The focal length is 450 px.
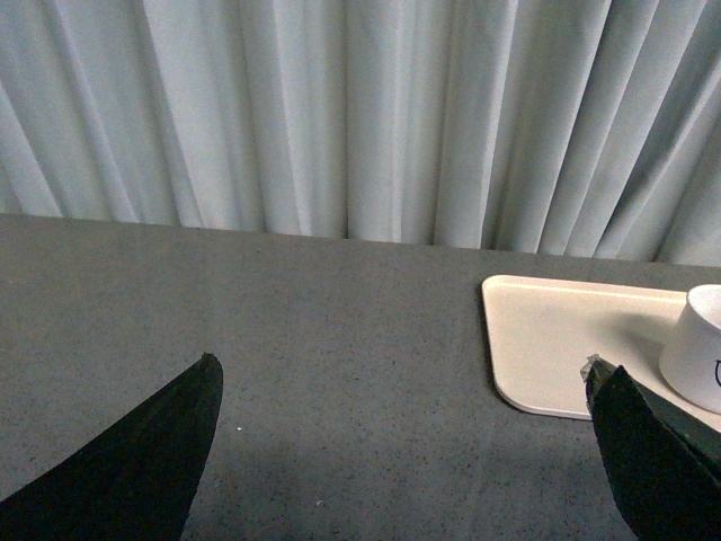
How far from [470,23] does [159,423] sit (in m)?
0.54

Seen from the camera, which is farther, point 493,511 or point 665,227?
point 665,227

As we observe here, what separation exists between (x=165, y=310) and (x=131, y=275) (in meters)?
0.11

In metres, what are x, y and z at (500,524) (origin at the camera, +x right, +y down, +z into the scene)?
(0.097, 0.170, 0.306)

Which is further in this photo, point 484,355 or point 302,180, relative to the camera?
point 302,180

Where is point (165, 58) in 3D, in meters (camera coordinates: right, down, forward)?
(-0.238, -0.268, 0.545)

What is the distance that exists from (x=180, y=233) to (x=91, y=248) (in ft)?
0.41

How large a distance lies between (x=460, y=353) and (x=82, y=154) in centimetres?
62.2

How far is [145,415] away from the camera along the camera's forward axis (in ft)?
0.26

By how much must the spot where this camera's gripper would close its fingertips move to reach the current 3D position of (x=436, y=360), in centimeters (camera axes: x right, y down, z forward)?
(6.8, 6.2, 35.0)

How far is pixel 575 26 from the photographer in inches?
18.45

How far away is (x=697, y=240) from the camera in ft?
2.03

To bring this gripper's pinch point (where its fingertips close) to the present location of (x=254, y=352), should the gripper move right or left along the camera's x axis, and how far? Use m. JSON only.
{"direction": "left", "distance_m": 0.116}

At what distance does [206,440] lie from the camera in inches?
3.62

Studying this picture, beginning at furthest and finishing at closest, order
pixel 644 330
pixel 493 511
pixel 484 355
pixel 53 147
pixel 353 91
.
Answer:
pixel 53 147 > pixel 353 91 > pixel 644 330 > pixel 484 355 > pixel 493 511

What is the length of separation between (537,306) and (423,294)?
0.14 metres

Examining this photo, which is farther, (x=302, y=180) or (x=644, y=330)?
(x=302, y=180)

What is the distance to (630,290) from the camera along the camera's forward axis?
56.2 cm

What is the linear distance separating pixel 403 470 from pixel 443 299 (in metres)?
0.25

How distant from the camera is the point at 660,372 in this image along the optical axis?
17.12 inches

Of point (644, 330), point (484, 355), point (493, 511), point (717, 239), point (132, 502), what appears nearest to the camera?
point (132, 502)

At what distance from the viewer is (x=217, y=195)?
0.68 meters

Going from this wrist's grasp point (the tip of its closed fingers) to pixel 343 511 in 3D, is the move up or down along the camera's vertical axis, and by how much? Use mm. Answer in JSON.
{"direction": "down", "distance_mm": 142}

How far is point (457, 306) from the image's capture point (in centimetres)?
53.6

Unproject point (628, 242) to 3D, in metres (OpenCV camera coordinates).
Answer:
(0.391, -0.050, 0.652)

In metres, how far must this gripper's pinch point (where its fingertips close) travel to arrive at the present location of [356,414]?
0.30

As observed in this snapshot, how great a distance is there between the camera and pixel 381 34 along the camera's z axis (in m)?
0.51
